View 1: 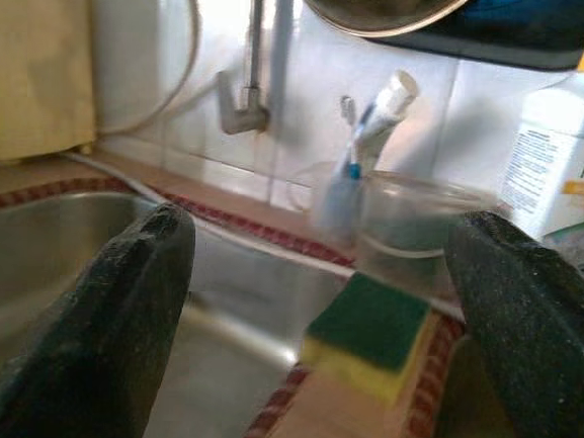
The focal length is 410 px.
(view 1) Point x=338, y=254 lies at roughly 43.5 cm from the camera.
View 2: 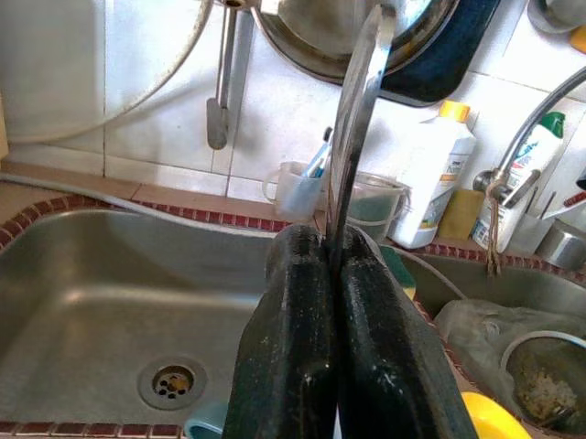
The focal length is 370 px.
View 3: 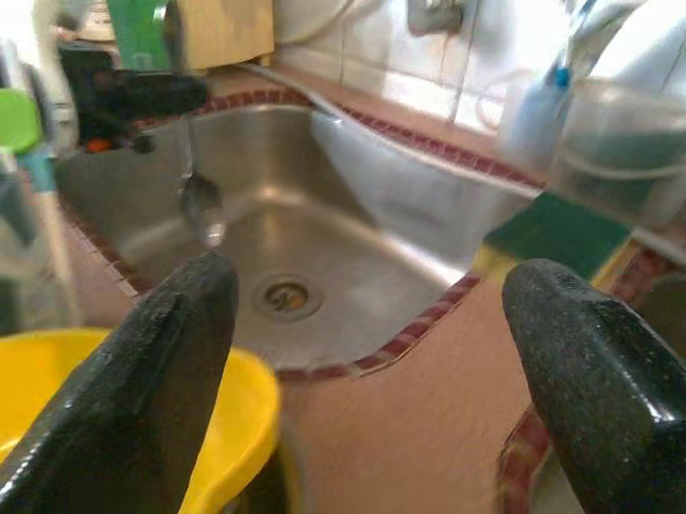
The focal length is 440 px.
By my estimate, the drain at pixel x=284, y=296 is 50.6 cm from the camera.
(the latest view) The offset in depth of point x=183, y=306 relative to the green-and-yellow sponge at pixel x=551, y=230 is -22.1 cm.
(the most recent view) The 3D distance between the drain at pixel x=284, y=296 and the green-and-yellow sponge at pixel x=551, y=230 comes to 30.8 cm.
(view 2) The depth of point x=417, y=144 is 55.4 cm.
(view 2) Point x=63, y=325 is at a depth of 49.9 cm.
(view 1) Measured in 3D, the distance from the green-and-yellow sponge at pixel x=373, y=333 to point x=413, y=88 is 21.0 cm.
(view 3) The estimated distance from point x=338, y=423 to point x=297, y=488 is 4.3 cm.
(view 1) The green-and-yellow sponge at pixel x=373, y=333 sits 28.2 cm from the camera.
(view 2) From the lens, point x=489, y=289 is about 66.2 cm away.
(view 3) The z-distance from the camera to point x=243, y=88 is 58.8 cm.
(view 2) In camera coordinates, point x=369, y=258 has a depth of 7.7 cm.
